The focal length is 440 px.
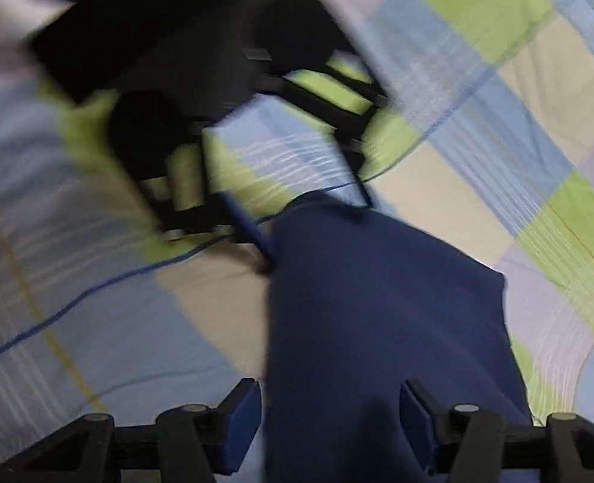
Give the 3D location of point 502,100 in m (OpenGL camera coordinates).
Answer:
(0.267, 0.192, -0.534)

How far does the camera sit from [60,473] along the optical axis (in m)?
0.060

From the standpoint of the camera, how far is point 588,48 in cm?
49.4

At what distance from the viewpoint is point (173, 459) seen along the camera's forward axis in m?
0.072

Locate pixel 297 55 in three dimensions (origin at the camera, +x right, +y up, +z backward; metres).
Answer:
(-0.001, 0.086, -0.196)

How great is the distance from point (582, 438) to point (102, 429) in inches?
3.86

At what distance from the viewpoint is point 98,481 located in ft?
0.200

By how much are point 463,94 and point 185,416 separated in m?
0.562

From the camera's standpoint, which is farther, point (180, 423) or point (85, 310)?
point (85, 310)

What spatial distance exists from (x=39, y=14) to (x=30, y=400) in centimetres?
35.9

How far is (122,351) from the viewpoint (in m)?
0.198

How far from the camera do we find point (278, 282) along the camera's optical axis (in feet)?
0.836

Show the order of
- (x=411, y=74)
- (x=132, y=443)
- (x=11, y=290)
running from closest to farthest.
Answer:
1. (x=132, y=443)
2. (x=11, y=290)
3. (x=411, y=74)

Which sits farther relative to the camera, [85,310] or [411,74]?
[411,74]

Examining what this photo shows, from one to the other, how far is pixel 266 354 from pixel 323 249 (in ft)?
0.228

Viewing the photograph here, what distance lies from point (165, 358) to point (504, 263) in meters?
0.442

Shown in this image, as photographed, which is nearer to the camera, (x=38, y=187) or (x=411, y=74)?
(x=38, y=187)

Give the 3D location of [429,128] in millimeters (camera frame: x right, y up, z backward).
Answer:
(167, 147, -553)

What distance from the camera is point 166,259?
0.243m

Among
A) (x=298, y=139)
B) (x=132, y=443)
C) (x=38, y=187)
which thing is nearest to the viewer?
(x=132, y=443)

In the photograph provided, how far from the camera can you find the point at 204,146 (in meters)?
0.215

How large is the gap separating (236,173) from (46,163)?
0.147 metres

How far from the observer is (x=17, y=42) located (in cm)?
28.8
